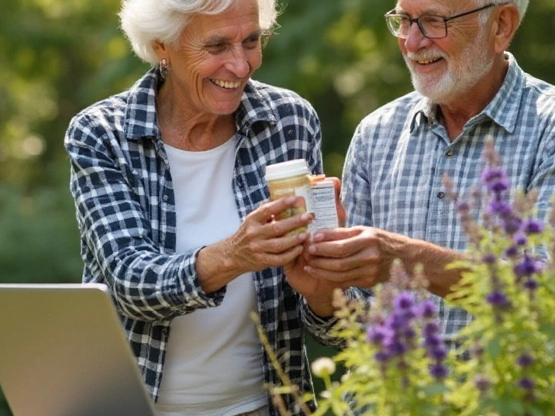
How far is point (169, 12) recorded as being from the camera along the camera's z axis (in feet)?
23.2

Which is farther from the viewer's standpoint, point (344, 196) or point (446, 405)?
point (344, 196)

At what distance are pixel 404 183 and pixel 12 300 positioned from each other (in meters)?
2.12

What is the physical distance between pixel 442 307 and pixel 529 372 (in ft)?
7.32

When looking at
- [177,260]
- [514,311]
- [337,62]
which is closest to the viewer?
[514,311]

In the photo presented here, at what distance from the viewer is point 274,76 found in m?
19.7

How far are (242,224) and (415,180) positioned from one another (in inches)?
47.5

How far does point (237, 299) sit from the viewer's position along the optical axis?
23.4 ft

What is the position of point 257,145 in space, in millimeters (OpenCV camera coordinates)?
(-52, -167, 7373)

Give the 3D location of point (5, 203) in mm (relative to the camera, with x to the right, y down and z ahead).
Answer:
(-2291, -39, 23445)

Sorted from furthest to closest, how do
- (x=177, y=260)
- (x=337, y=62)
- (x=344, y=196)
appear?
(x=337, y=62) → (x=344, y=196) → (x=177, y=260)

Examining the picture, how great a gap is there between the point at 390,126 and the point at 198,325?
1.00 m

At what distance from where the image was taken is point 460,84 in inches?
285

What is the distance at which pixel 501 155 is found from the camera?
23.4ft

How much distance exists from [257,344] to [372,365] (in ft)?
7.29

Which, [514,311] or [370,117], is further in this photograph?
[370,117]

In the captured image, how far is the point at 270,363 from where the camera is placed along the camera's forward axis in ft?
23.3

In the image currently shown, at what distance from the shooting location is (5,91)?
3722 cm

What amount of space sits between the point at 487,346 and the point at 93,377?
943mm

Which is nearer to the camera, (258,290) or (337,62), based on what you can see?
(258,290)

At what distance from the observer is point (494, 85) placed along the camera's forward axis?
24.4 ft

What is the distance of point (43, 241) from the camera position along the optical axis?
850 inches

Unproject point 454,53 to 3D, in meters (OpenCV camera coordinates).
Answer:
(0.46, -0.40, 7.23)
